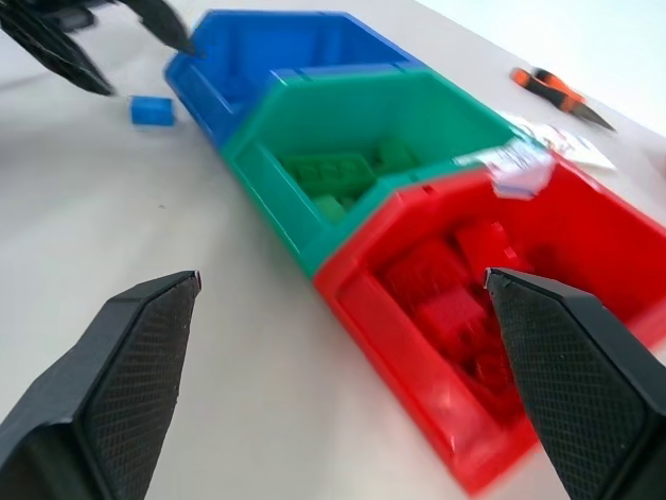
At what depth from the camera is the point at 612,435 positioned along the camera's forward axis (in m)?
0.062

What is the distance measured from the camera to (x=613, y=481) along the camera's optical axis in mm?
62

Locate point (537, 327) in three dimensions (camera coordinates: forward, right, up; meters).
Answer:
(0.082, 0.040, -0.015)

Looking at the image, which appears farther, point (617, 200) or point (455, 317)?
point (617, 200)

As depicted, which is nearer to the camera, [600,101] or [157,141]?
[157,141]

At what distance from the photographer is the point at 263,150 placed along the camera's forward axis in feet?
0.849

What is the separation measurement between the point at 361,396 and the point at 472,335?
0.064 meters

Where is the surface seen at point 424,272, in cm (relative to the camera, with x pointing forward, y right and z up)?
(22.6, 4.9, -1.2)

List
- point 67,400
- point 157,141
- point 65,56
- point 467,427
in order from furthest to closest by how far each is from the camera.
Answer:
point 157,141
point 65,56
point 467,427
point 67,400

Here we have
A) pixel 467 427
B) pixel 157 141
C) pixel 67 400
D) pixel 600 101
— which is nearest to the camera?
pixel 67 400

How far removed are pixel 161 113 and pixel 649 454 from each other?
35.3 centimetres

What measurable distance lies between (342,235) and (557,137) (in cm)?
35.7

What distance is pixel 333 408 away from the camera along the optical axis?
0.208 meters

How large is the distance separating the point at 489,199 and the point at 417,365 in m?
0.116

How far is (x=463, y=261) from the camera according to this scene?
233 millimetres

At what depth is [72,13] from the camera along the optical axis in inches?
10.19

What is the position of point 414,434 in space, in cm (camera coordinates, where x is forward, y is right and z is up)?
(20.5, 4.0, -9.0)

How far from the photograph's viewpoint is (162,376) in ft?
0.252

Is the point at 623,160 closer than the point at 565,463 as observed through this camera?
No

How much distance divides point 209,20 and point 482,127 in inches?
8.78

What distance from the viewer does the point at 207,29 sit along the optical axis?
0.324m

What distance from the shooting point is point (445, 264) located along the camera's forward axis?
8.94 inches

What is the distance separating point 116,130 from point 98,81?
0.086 m
